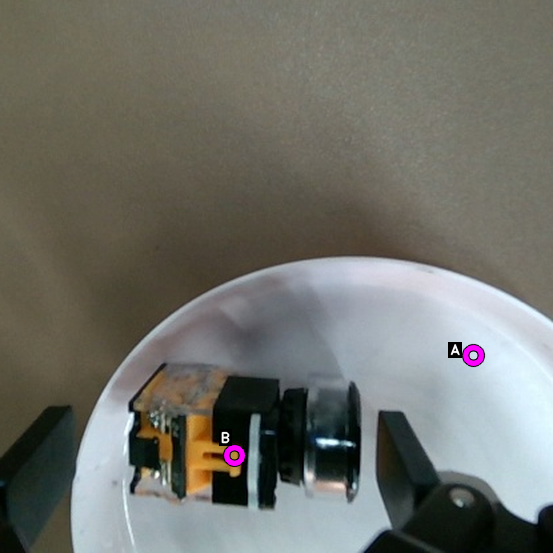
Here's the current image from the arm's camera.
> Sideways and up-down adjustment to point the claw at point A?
7.6 centimetres right, 2.2 centimetres up
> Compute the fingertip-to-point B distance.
2.4 centimetres
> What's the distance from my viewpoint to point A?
16.1 centimetres
